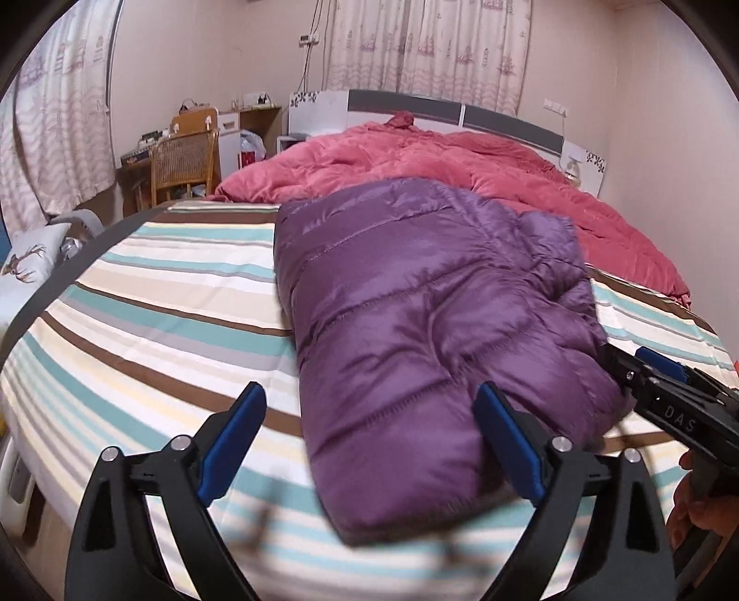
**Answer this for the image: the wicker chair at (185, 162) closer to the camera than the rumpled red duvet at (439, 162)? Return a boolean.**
false

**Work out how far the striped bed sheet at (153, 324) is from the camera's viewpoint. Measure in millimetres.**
245

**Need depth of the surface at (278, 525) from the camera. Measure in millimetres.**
126

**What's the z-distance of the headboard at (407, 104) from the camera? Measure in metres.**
1.841

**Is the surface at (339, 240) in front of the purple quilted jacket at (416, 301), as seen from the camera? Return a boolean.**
false

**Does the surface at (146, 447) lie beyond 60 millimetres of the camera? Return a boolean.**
true

